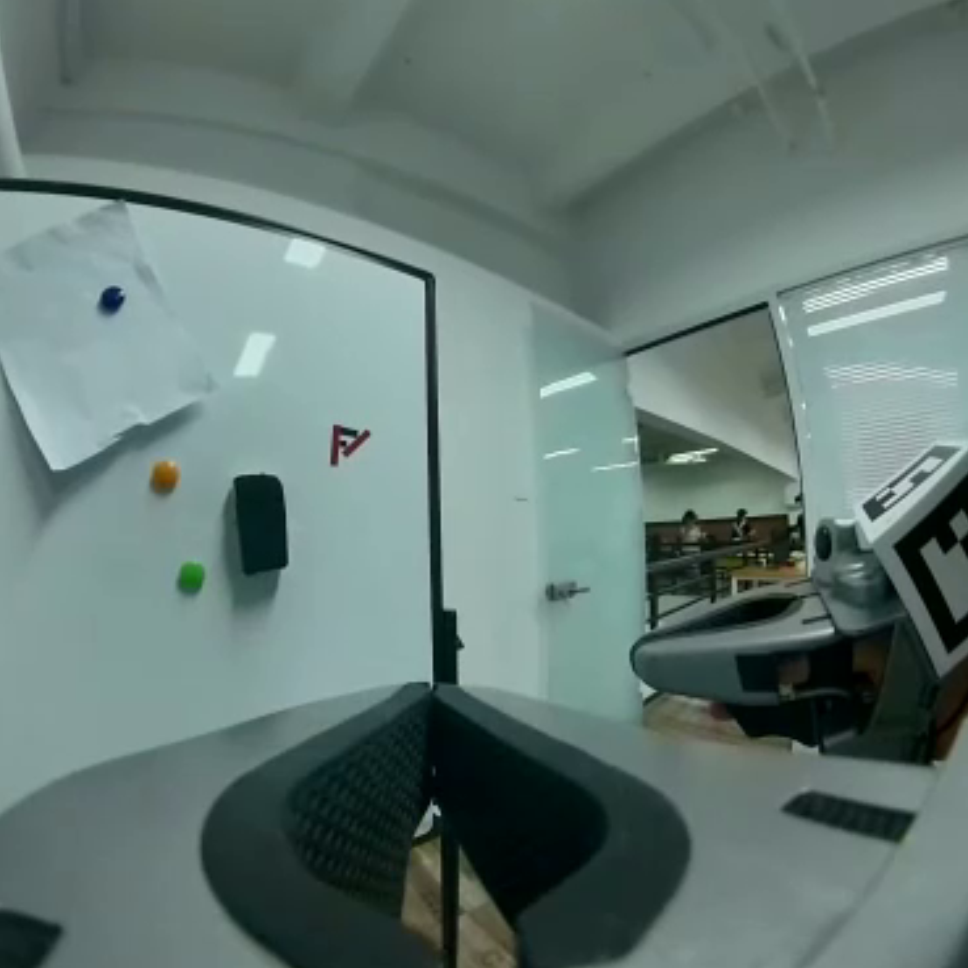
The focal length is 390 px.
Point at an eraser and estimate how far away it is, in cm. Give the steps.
Position in the image: (261, 523)
Edges: (255, 476), (268, 570)
Size in pixels = √((268 - 255)² + (570 - 476)²) = 95 px
Actual size ≈ 11.0 cm
Depth = focal length · actual size / size in pixels = 390 · 11.0 / 95 = 45.2 cm
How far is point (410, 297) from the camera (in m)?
0.624
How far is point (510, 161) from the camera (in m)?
2.099
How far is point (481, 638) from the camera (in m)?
1.504
